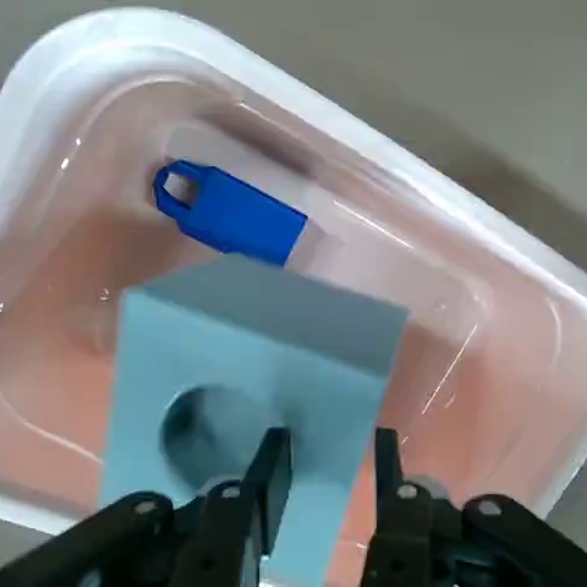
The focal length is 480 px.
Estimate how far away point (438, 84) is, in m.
0.345
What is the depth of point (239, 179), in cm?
31.5
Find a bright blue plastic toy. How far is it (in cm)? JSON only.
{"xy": [228, 215], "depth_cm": 31.4}
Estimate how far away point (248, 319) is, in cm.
15.5
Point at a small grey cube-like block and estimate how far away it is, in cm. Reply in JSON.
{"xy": [252, 391], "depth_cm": 14.9}
